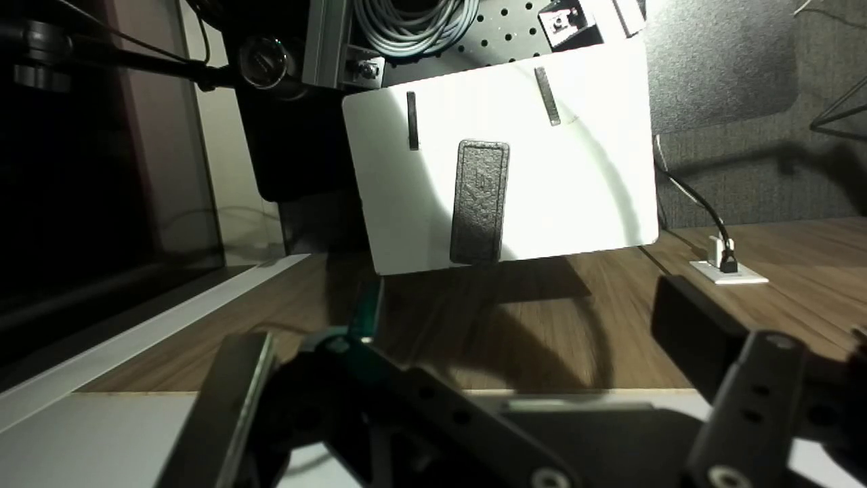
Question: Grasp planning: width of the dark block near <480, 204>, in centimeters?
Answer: 5.2 cm.

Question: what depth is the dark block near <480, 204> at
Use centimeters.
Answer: 51.1 cm.

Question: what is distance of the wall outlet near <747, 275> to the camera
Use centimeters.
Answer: 92.4 cm.

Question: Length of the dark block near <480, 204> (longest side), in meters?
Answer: 0.125 m.

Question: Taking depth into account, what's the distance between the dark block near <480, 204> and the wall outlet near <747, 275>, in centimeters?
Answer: 68.3 cm.

